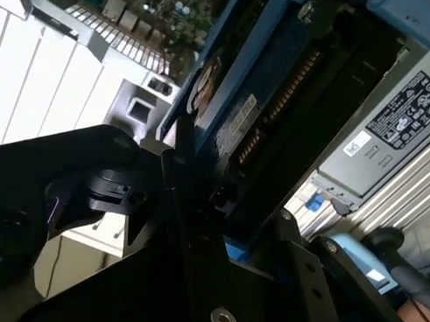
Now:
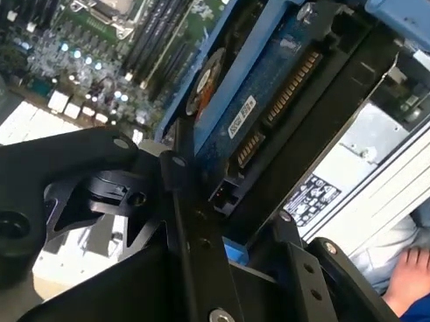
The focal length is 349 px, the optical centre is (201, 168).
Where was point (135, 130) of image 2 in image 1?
[195, 53]
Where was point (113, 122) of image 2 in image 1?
[171, 42]
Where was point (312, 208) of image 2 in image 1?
[415, 123]
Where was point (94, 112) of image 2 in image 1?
[150, 27]
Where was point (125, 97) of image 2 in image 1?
[187, 10]
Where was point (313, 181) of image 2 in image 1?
[424, 84]
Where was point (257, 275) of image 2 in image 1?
on the gripper
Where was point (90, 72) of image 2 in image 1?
out of view
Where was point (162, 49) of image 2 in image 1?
out of view
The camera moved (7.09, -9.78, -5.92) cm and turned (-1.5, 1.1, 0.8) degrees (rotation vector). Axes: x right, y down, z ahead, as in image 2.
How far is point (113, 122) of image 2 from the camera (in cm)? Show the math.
In image 1: (171, 42)
Lens distortion: small
Corrected for the turn = (171, 42) rotated by (1.5, -1.1, -0.8) degrees = (162, 32)
Disparity in y = 32 - 122 = -90 px
Pixels from centre = 32 - 168 = -136 px
Depth = (focal length · move down - pixels from centre · move ahead) / disparity = (349 · (-9.78) - (-136) · (-5.92)) / (-90) = (-3413.22 - 805.12) / (-90) = -4218.34 / (-90) = 46.9 cm
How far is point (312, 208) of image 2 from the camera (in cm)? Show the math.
In image 1: (415, 123)
Lens distortion: small
Corrected for the turn = (415, 123) rotated by (1.5, -1.1, -0.8) degrees = (406, 111)
Disparity in y = 111 - 208 = -97 px
Pixels from centre = 111 - 168 = -57 px
Depth = (focal length · move down - pixels from centre · move ahead) / disparity = (349 · (-9.78) - (-57) · (-5.92)) / (-97) = (-3413.22 - 337.44) / (-97) = -3750.66 / (-97) = 38.7 cm
